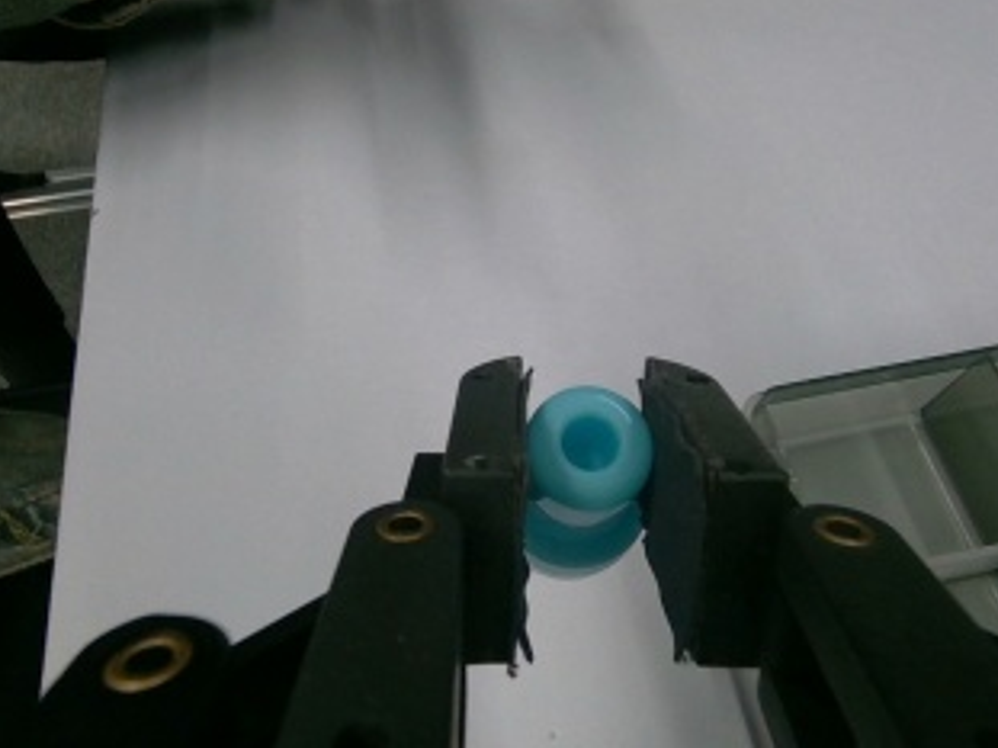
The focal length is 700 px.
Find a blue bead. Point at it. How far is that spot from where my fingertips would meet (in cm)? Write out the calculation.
Where the fingertips would meet: at (567, 403), depth ≈ 11.2 cm
Blue bead: at (592, 451), depth ≈ 8.3 cm
Ahead = object depth - fingertip depth = 8.3 - 11.2 = -2.9 cm
Right of the fingertips ≈ 0.1 cm
Down from the fingertips ≈ 0.4 cm
Total distance = sqrt(ahead^2 + right^2 + down^2) = sqrt((-2.9)^2 + 0.1^2 + 0.4^2) = 2.9 cm
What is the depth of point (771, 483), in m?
0.06
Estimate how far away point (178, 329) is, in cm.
24.2
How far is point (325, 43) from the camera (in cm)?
31.2
